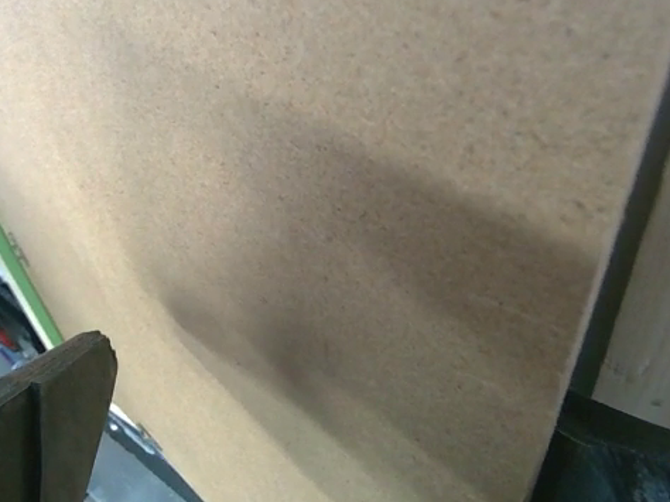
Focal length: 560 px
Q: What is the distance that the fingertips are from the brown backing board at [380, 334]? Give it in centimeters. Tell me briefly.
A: I estimate 5.4 cm.
